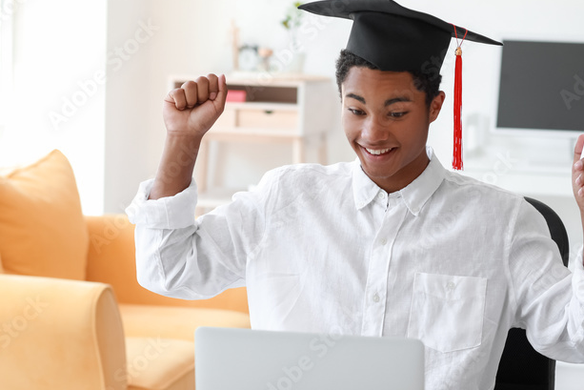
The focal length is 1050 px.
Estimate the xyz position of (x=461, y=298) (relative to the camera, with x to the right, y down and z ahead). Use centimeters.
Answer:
(27, 16, 166)

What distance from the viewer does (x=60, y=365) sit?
2.47 meters

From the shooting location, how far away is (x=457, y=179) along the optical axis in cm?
176

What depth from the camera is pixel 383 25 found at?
1623mm

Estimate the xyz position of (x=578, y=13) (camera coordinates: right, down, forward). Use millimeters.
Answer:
(1180, -746, 4313)

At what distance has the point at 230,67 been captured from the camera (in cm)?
467

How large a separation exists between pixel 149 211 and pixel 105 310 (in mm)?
939

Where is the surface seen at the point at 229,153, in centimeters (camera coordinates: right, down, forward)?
(-28, -19, 473)

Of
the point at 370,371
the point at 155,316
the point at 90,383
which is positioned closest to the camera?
the point at 370,371

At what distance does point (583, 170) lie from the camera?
1.38 m

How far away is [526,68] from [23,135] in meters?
2.02

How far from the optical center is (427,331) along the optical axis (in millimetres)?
1644

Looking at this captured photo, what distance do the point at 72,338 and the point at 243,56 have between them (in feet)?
7.57

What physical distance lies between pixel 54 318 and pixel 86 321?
0.25 feet

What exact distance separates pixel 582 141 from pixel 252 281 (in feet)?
2.03

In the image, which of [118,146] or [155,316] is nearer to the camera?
[155,316]

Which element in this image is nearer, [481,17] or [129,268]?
[129,268]

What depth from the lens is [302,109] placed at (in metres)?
4.15

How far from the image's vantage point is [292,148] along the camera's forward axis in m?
4.66

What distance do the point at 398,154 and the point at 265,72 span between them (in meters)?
2.74

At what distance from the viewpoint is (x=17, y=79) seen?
4.25 metres

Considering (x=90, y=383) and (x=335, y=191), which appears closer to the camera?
(x=335, y=191)

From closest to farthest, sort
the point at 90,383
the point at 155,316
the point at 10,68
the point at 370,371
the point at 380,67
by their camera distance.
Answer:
the point at 370,371 → the point at 380,67 → the point at 90,383 → the point at 155,316 → the point at 10,68
